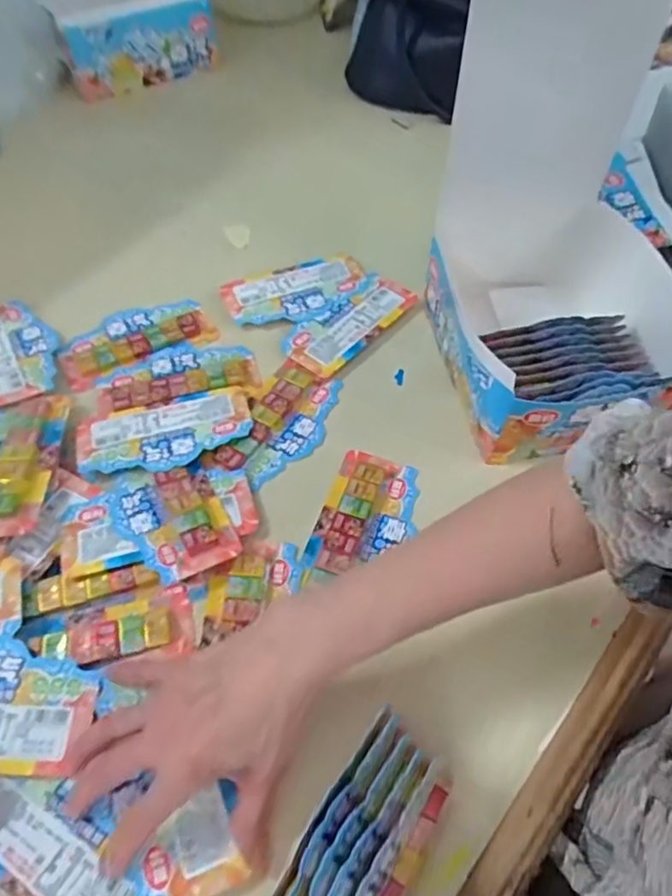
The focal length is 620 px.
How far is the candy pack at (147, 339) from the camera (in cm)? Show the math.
Edges: (60, 367), (202, 310)
Real size: about 14.9 cm
Size in the image = sqrt((202 - 60)^2 + (367 - 310)^2) = 153 px
Depth = focal length * real size / size in the image = 620 * 14.9 / 153 = 60.4 cm
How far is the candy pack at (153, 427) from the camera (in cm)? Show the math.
Edges: (76, 457), (251, 416)
Real size: about 15.4 cm
Size in the image = sqrt((251 - 76)^2 + (457 - 416)^2) = 180 px
Depth = focal length * real size / size in the image = 620 * 15.4 / 180 = 53.0 cm
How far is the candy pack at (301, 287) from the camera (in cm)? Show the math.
Edges: (226, 310), (366, 274)
Real size: about 14.8 cm
Size in the image = sqrt((366 - 226)^2 + (310 - 274)^2) = 145 px
Depth = focal length * real size / size in the image = 620 * 14.8 / 145 = 63.3 cm
